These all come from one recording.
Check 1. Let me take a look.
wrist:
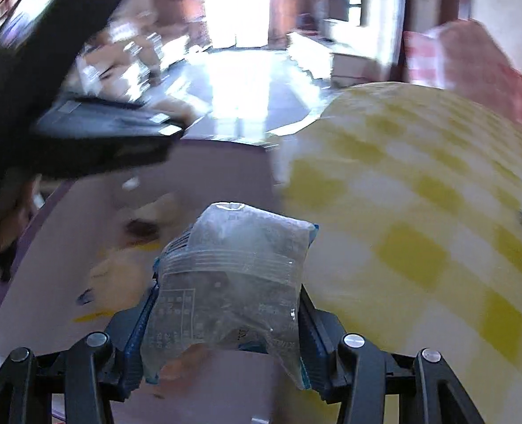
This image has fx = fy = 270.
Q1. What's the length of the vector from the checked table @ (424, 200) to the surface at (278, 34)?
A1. 518.5 cm

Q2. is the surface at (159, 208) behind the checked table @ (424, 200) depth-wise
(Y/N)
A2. Y

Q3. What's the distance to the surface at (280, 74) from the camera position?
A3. 329.0 cm

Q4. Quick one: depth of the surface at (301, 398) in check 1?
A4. 12.4 cm

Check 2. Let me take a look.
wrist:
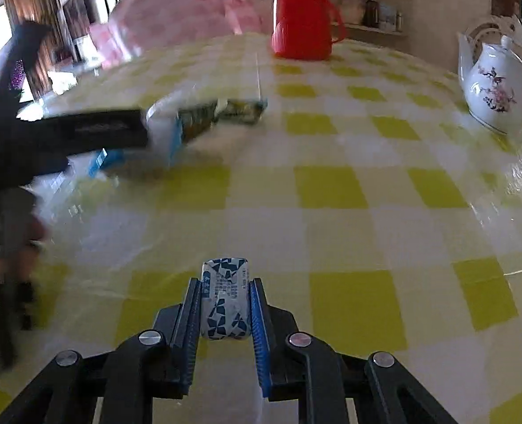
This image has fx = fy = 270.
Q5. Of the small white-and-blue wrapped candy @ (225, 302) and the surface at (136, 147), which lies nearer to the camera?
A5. the small white-and-blue wrapped candy @ (225, 302)

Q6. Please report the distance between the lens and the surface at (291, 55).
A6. 51.5 cm

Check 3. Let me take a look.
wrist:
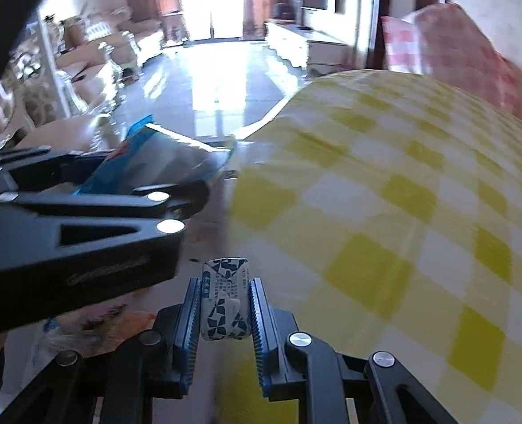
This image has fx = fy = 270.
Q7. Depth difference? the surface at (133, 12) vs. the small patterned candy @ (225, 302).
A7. 340.9 cm

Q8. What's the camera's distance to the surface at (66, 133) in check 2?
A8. 11.3 cm

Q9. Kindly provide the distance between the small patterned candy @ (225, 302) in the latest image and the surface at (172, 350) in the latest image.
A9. 3.9 cm

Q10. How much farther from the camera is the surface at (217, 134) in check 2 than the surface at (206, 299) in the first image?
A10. 20.3 cm

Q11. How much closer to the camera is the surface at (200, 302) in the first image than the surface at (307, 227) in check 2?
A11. 10.7 cm

